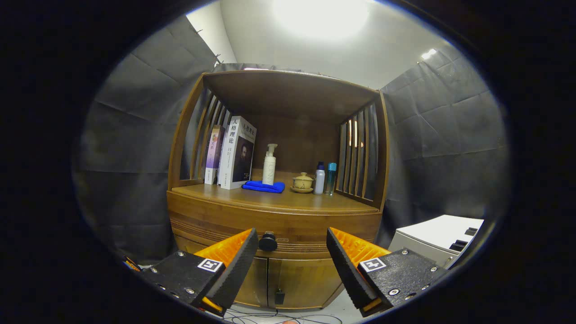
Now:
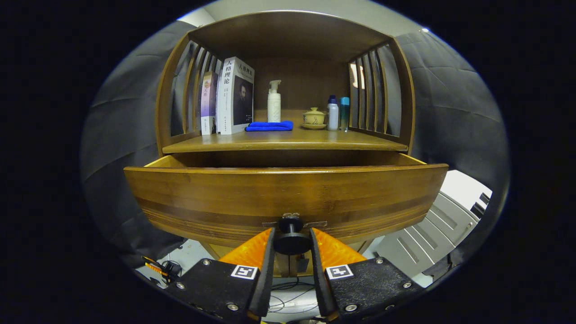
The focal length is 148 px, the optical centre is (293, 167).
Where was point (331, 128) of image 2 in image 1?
[317, 193]
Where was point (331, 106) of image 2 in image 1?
[318, 172]
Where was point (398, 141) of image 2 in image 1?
[372, 205]
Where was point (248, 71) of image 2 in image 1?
[251, 131]
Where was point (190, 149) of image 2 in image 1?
[193, 196]
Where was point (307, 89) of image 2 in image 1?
[300, 152]
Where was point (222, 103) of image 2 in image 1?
[224, 160]
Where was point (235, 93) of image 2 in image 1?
[236, 153]
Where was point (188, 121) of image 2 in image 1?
[195, 168]
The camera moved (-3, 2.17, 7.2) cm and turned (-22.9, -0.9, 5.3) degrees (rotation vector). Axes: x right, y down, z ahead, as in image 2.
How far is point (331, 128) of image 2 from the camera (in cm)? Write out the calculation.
Same point in image 1: (317, 193)
Lens distortion: too large to triangulate
Depth ≈ 45.9 cm
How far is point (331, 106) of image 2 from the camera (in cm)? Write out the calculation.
Same point in image 1: (318, 172)
Lens distortion: too large to triangulate
Depth ≈ 43.1 cm
